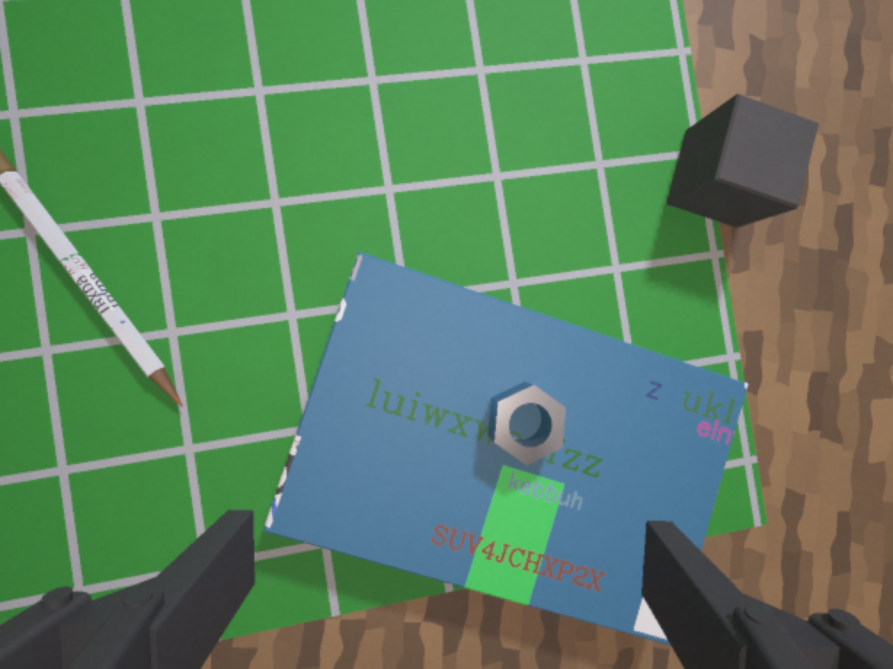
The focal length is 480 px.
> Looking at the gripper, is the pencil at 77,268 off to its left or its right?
left
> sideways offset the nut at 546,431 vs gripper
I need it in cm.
3.6 centimeters to the right
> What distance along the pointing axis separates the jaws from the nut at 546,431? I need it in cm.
5.7 centimeters
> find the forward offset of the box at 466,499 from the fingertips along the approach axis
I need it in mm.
59 millimeters
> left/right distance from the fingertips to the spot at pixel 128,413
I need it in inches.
5.1 inches to the left
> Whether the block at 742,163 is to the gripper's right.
yes
